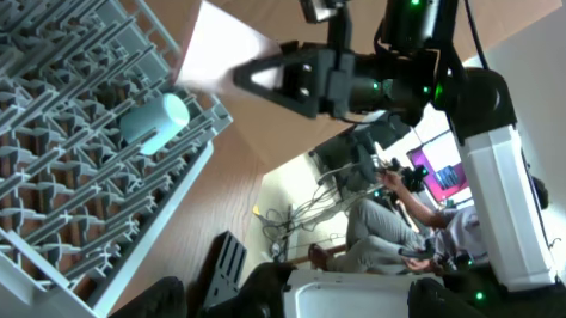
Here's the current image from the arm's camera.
> Find the depth of pixel (461, 238). Report lengths in cm. Digits only.
45.5
> Find the depth of pixel (486, 118). Report lengths in cm. Digits only.
37.8
> Find the depth of pixel (460, 50). Report lengths in cm. Digits only.
84.4
> Find the depth of pixel (178, 126). Report lengths in cm. Digits only.
59.3
> Find the depth of pixel (7, 158). Report lengths in cm. Digits only.
44.5
